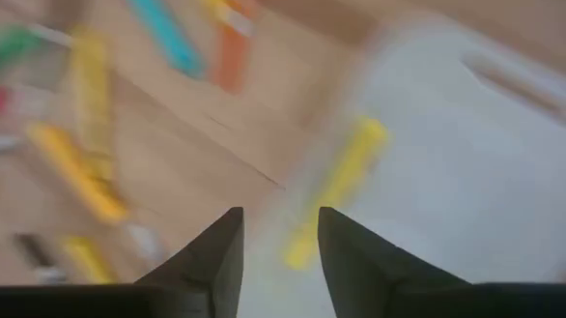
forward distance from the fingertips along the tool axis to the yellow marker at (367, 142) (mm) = 131
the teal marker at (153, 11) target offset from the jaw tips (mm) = 101 left, 88 up and 214 forward
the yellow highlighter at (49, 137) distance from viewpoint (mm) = 320
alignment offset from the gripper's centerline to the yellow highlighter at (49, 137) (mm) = 221 left and 29 down
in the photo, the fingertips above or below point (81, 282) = above
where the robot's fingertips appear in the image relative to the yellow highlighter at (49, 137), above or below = below
